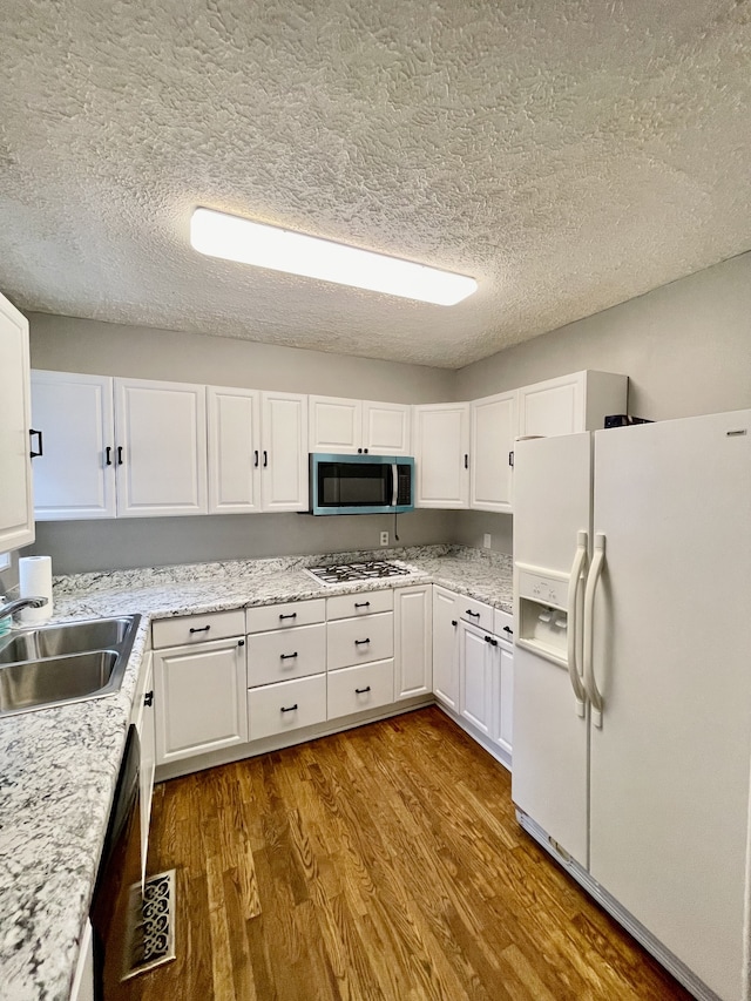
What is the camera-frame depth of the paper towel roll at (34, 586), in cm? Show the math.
Opposite edges: (35, 556), (36, 624)
Physical size across the line of sight ≈ 31.7 cm
Apparent size = √((36 - 35)² + (624 - 556)²) = 68 px
Focal length ≈ 410 px
Depth = focal length × physical size / apparent size = 410 × 31.7 / 68 = 191.1 cm
